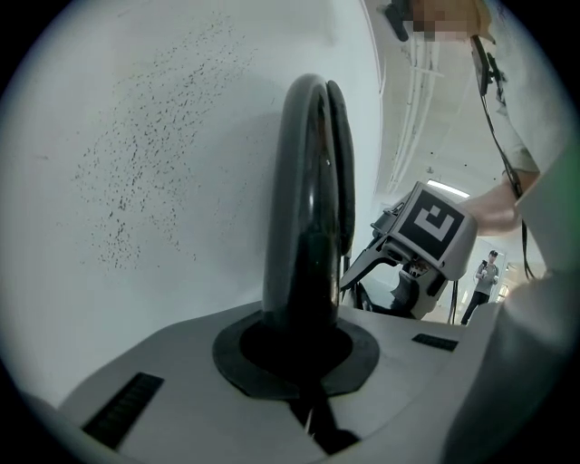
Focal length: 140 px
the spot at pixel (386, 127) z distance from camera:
6.3 ft
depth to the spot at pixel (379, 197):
12.4 ft
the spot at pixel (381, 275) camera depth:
11.9 ft
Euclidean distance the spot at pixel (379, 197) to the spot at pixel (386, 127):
7.6 ft
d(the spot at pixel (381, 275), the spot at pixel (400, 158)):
10.7 ft
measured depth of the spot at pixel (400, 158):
6.7 ft
